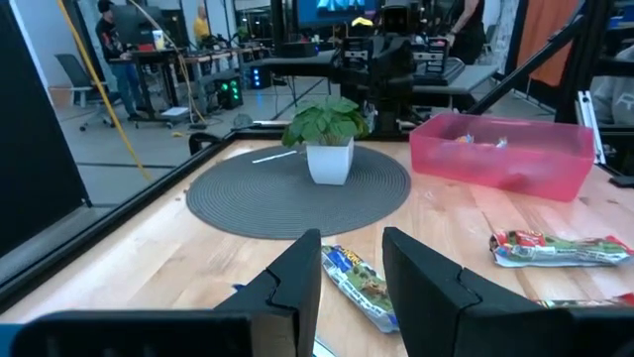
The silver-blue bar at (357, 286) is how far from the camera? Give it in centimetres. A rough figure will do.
31 cm.
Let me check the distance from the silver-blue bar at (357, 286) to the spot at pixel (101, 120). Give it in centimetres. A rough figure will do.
456 cm.
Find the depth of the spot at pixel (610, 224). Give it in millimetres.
401 mm.
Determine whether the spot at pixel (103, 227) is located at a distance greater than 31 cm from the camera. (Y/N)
Y.
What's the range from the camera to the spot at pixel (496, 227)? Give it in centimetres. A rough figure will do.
40 cm.
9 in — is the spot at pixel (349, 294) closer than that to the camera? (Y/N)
N.
